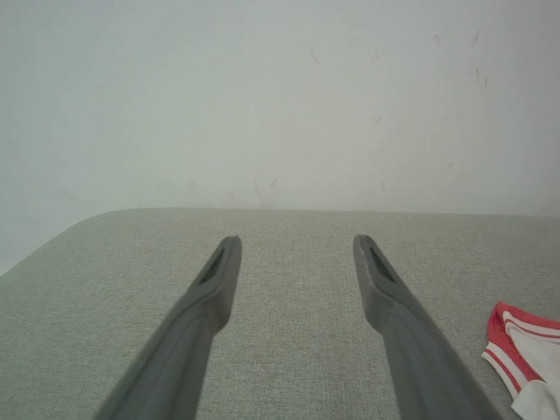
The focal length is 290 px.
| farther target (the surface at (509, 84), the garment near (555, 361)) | the surface at (509, 84) |
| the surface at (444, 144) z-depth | 51.2 cm |
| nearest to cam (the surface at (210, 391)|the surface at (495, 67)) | the surface at (210, 391) |
